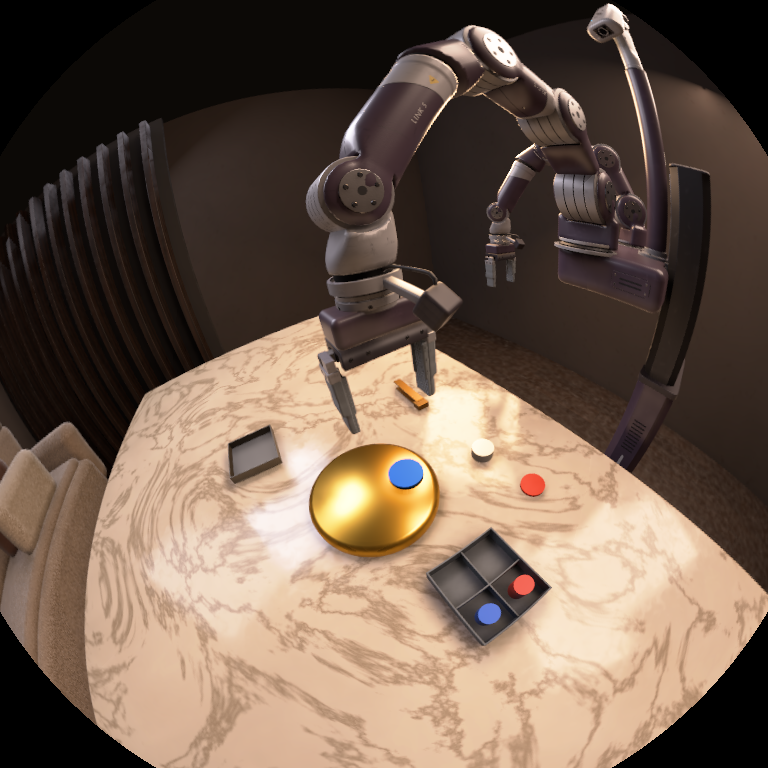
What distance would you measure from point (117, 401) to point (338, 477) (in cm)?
191.7

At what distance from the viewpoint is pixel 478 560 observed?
35.2 cm

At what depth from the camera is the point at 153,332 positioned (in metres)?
1.285

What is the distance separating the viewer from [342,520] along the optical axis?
43.6 centimetres

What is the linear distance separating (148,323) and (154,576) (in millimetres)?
1573

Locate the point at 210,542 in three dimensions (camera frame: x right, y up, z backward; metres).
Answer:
(-0.375, -0.342, -0.426)

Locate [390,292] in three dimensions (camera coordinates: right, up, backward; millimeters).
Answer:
(6, 79, -223)

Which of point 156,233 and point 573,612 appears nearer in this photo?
point 573,612

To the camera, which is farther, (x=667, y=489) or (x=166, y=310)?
(x=166, y=310)

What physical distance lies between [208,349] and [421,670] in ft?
6.313

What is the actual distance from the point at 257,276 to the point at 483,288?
7.013 feet

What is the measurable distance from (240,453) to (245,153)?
2.471m

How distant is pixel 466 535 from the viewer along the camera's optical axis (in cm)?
39.7

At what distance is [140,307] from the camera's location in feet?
3.755

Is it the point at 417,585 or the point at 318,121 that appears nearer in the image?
the point at 417,585

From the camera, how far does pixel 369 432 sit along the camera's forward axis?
652mm

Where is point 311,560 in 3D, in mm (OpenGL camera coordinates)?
(-129, -314, -396)

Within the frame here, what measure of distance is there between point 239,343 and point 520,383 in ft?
8.113

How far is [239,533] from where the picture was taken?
44.7 centimetres

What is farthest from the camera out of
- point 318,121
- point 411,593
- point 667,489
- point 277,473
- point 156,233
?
point 318,121

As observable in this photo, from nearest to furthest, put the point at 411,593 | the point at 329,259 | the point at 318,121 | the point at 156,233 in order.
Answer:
the point at 329,259 → the point at 411,593 → the point at 156,233 → the point at 318,121

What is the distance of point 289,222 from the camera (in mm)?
2015

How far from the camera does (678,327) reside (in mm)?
284
